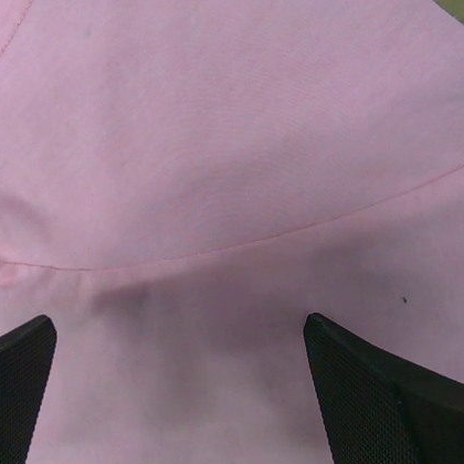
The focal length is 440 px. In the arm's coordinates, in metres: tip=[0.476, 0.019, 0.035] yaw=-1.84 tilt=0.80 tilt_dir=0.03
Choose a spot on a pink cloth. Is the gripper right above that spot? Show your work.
Pink cloth: at (175, 177)
Where the gripper would land: (190, 313)
Offset right in the picture: about -0.005 m
Offset up in the picture: about 0.051 m
Picture right, in the arm's axes = (cos(yaw), sin(yaw)) = (cos(-1.84), sin(-1.84)) = (-0.266, -0.964)
Picture up, in the arm's axes = (-sin(yaw), cos(yaw)) = (0.964, -0.266)
Move = offset right * picture right + offset up * picture up = -0.005 * (-0.266, -0.964) + 0.051 * (0.964, -0.266) = (0.050, -0.009) m
Target = tip + move = (0.476, 0.019) + (0.050, -0.009) = (0.526, 0.010) m
Length of the move = sqrt(0.050^2 + (-0.009)^2) = 0.051 m
Lined up (within 0.02 m)? 0.051 >= 0.02, so no
